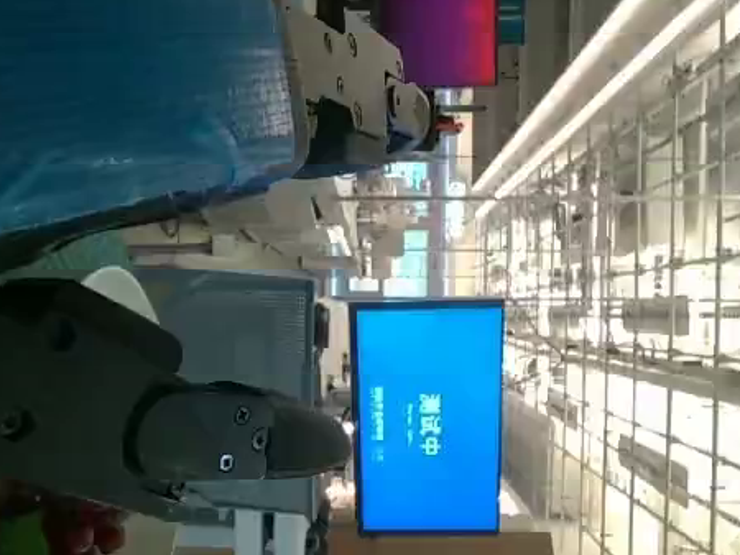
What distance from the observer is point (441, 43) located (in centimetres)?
187.5

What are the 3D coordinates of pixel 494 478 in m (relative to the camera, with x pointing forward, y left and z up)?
(1.570, -0.302, -0.492)

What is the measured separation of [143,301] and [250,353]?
80.7cm

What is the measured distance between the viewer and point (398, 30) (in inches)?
73.14

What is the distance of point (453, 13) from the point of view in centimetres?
186.9

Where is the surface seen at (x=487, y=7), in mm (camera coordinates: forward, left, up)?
(1890, -324, 753)

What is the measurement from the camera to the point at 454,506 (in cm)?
156.3

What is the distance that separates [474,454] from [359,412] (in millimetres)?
300

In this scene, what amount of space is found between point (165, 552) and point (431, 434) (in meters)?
1.19

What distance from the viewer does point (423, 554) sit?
13.013 feet

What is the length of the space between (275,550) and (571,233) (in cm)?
445.0

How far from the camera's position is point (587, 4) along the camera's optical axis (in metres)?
4.81

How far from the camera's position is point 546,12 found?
16.516 feet

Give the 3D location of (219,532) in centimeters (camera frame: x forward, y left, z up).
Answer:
(155.2, 37.7, -64.3)

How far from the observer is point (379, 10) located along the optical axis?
6.114 feet

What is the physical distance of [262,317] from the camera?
1.17 m

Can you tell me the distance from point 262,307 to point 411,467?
24.79 inches
